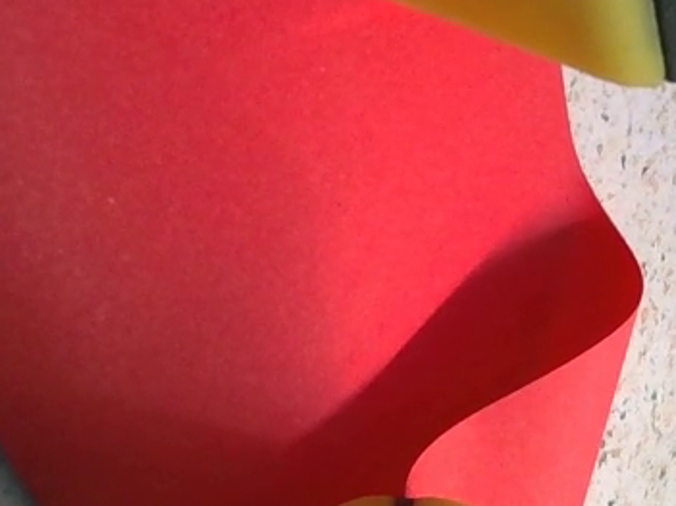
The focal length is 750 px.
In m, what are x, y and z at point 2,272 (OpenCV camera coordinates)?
(-0.029, 0.002, 0.067)

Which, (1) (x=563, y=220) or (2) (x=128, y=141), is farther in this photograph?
(1) (x=563, y=220)

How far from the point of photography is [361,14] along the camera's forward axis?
89mm

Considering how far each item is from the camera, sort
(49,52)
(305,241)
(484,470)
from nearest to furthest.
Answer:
(49,52), (305,241), (484,470)

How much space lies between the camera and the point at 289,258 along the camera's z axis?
3.44 inches

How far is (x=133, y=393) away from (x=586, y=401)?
8.0 centimetres

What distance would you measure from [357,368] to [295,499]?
1.8 cm

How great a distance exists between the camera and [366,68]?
0.09 m

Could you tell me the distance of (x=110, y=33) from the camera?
0.231 ft

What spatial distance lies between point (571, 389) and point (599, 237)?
0.03m

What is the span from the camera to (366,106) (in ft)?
0.30

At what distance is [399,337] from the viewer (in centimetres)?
10.2

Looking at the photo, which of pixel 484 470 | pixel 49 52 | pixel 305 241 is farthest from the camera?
pixel 484 470

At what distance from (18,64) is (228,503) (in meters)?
0.05

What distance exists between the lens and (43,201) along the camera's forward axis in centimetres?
6.9

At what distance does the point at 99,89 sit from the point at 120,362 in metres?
0.03

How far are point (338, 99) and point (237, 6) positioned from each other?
0.02m

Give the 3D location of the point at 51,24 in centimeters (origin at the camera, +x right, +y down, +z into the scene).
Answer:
(-2.5, -2.0, 6.7)

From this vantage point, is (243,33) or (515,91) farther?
(515,91)

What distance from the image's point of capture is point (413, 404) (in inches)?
4.16

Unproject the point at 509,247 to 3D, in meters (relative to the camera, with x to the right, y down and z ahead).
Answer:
(0.027, -0.001, 0.116)

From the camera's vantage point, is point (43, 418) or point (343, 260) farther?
point (343, 260)

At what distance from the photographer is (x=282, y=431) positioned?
0.298 ft
